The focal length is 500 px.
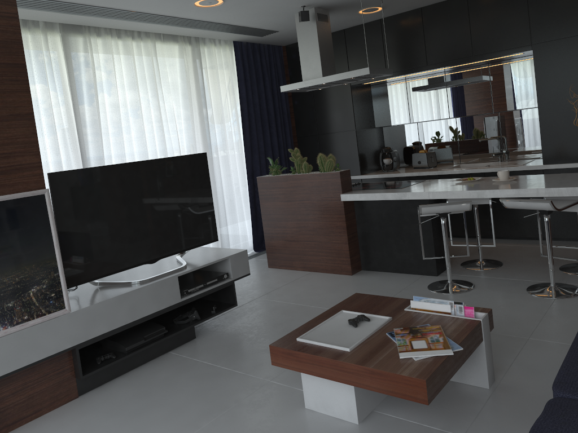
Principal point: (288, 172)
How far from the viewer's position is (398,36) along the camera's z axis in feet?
18.4

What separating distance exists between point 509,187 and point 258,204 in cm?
322

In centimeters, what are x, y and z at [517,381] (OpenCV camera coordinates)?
(111, 103, 243)

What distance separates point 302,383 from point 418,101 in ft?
14.3

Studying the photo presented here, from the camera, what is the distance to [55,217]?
9.67 feet

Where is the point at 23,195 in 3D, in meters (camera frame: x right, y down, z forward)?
(-1.41, 0.12, 2.66)

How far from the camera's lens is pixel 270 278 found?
4826mm

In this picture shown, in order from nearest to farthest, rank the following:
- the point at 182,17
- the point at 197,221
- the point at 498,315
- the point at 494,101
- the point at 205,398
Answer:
the point at 205,398
the point at 498,315
the point at 197,221
the point at 182,17
the point at 494,101

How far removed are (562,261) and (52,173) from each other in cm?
399

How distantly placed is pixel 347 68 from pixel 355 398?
4.48m

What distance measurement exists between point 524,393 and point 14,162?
2793 millimetres

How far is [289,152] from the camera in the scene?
21.9 feet

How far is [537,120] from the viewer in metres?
5.44

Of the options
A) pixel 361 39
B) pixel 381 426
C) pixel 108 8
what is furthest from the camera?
pixel 361 39

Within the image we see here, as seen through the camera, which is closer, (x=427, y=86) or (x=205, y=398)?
(x=205, y=398)

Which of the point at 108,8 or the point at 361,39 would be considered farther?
the point at 361,39

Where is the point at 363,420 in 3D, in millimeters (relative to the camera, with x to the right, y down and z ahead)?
(338, 1133, 2272)

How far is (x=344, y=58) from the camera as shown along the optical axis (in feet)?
20.0

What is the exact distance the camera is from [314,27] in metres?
4.86

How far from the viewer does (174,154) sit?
5.27 m

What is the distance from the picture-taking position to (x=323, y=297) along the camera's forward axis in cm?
406

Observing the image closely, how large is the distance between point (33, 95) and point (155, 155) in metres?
1.27

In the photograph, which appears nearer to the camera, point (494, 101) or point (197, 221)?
point (197, 221)
